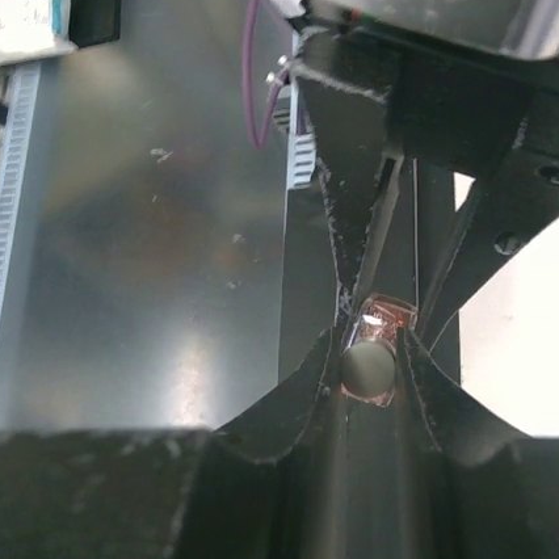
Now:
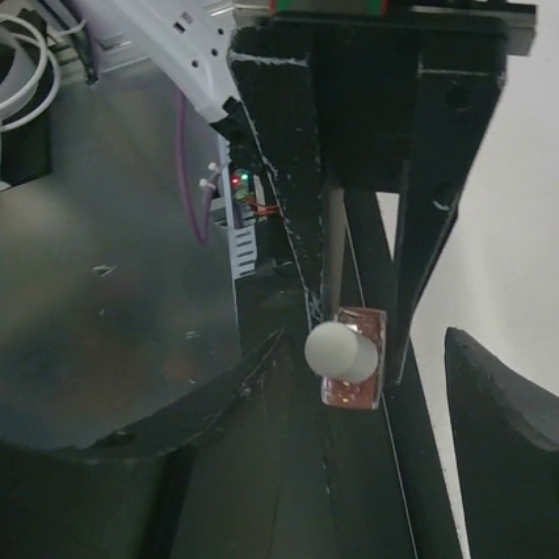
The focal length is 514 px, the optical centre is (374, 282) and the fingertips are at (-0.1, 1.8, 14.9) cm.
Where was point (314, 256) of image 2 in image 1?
[353, 258]
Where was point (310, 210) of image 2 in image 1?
[358, 217]
